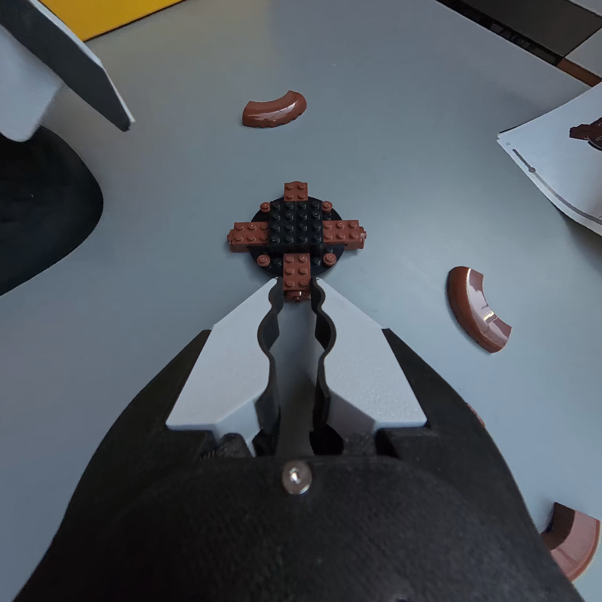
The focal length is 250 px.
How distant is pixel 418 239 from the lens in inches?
6.92

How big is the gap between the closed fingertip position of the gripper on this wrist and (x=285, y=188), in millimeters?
66

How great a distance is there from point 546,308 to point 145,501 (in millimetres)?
220

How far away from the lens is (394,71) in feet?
0.763

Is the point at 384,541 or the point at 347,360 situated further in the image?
the point at 347,360

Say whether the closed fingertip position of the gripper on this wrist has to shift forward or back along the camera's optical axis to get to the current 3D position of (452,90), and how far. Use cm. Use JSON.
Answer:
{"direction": "forward", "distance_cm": 7.3}

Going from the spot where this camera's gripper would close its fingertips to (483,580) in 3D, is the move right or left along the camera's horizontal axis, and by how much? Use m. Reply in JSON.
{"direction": "right", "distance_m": 0.029}

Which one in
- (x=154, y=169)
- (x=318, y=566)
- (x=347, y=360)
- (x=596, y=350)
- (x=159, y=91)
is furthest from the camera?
(x=159, y=91)

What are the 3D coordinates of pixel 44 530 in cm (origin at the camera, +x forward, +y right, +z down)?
(11.8, -12.0, 10.7)

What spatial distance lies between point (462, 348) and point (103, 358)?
0.689 feet

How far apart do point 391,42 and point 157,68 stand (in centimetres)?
22.2

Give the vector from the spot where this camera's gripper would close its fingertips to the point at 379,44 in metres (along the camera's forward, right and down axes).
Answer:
(0.092, 0.078, -0.237)

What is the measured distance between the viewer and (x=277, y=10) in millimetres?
260

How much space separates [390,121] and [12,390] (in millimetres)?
314

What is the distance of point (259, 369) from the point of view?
3.08 inches

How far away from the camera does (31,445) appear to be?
129mm

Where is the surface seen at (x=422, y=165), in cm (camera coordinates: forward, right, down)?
(19.7, 9.5, -10.6)

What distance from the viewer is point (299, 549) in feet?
0.135

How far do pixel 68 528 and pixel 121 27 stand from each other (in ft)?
1.278

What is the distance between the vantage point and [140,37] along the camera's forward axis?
240 mm

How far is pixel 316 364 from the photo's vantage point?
0.481 feet

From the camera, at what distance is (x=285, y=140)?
20.3cm

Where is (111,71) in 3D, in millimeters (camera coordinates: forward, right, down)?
(224, -168, -203)

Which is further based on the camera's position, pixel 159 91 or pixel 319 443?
pixel 159 91

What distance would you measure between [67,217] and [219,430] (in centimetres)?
17.9

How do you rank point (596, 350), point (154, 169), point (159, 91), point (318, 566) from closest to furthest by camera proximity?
point (318, 566), point (596, 350), point (154, 169), point (159, 91)

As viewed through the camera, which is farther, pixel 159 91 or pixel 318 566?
pixel 159 91
